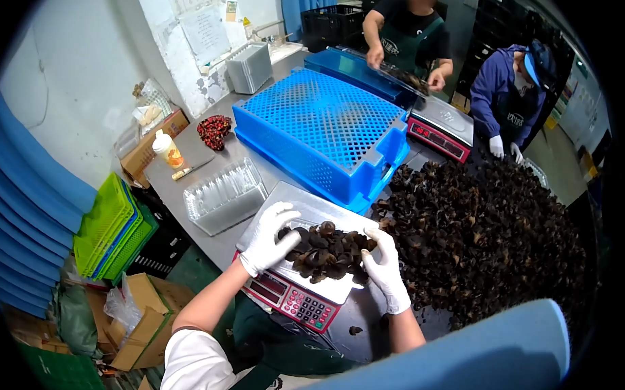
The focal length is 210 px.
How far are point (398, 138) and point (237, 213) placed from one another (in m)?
0.53

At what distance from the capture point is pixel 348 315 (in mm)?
486

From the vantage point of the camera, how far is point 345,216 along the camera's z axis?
0.51 m

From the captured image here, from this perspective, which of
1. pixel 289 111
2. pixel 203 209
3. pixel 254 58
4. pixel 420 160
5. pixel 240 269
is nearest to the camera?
pixel 240 269

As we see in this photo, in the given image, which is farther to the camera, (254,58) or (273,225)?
(254,58)

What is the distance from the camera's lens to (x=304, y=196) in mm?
542

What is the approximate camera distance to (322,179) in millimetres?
602

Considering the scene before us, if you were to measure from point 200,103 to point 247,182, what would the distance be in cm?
65.7

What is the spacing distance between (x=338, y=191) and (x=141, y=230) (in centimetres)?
112.9

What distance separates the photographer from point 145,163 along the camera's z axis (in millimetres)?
825

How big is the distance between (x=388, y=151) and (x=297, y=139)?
0.30 m

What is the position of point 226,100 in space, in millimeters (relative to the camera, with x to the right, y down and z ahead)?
(-456, -513, 977)

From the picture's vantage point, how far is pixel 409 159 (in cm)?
73.1

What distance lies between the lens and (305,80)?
2.373 ft

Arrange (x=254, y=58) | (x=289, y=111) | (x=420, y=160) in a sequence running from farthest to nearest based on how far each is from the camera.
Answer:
(x=254, y=58) → (x=420, y=160) → (x=289, y=111)

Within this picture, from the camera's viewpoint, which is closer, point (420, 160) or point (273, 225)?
point (273, 225)

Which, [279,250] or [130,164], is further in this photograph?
[130,164]

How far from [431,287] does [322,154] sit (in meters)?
0.48

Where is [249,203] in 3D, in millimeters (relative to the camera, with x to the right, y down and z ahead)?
(-179, 26, 577)

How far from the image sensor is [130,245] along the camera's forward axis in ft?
2.87

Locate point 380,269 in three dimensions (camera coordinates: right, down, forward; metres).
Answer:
(0.127, 0.137, 0.354)

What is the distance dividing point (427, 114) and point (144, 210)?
1690mm

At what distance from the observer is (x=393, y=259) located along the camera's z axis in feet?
1.20
